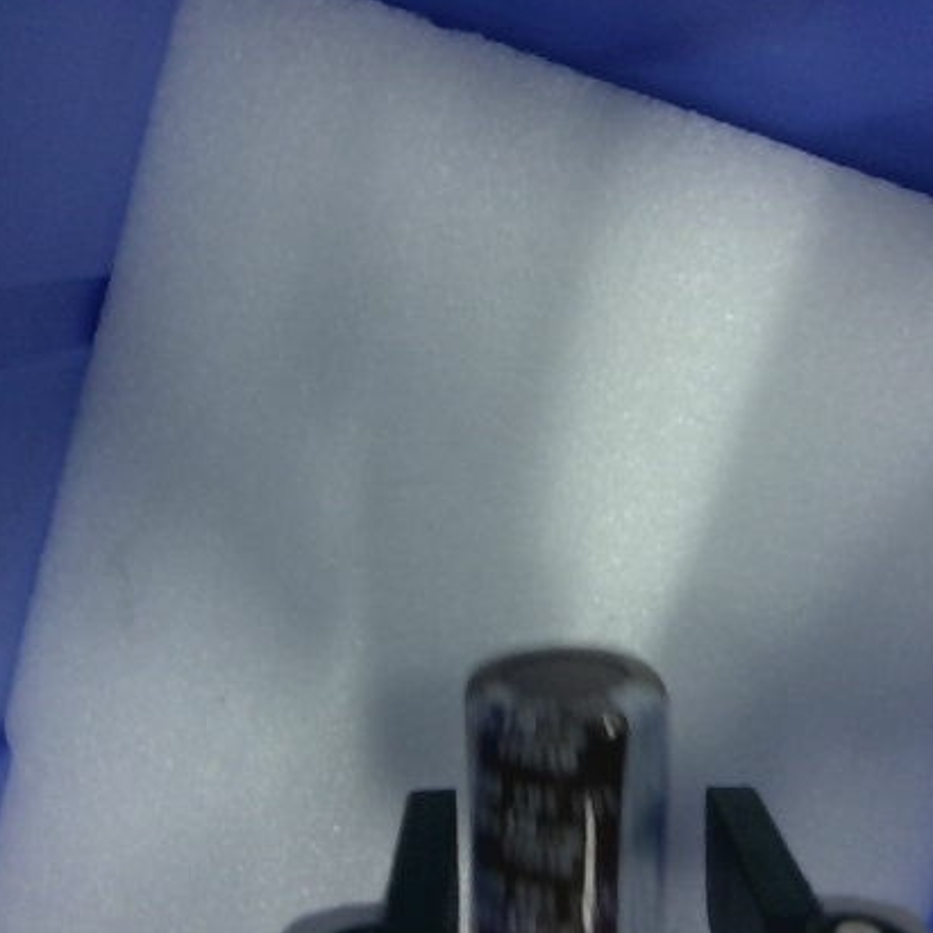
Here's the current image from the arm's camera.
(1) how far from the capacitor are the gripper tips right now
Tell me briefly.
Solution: Close to 2.3 centimetres.
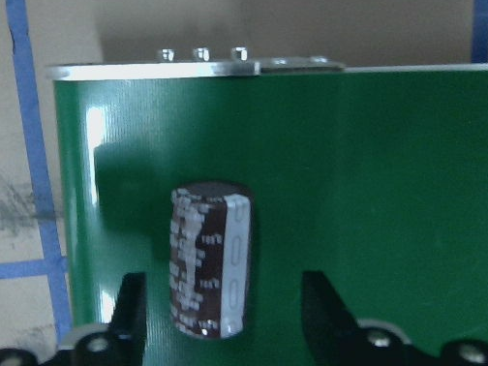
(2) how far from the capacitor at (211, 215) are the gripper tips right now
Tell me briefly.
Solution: Close to 2.9 centimetres.
